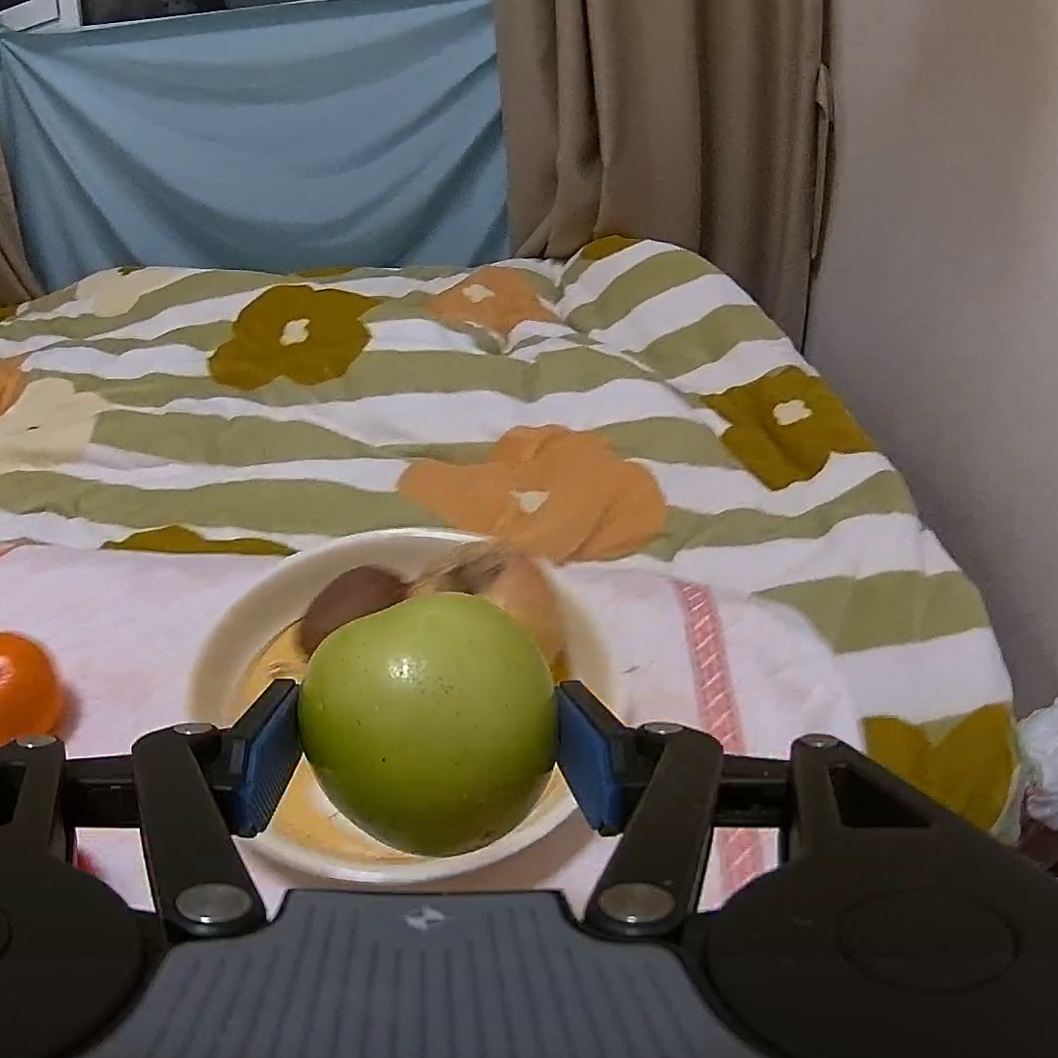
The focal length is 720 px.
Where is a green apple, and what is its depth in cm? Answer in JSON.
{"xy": [424, 703], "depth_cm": 11.8}
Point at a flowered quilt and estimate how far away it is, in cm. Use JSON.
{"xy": [606, 403], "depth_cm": 83.9}
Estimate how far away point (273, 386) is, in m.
0.951
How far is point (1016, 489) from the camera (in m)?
0.699
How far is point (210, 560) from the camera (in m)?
0.452
